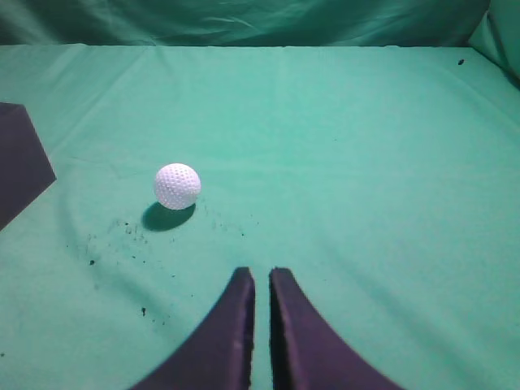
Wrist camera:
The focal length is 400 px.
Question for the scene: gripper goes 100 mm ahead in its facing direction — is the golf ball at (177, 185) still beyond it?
Yes
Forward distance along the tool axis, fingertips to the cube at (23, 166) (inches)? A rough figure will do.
9 in
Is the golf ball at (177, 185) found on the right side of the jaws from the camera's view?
No
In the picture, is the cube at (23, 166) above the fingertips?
Yes
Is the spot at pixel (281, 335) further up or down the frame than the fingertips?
Down
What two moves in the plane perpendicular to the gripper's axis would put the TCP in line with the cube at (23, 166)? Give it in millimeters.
Left by 200 mm / down by 61 mm
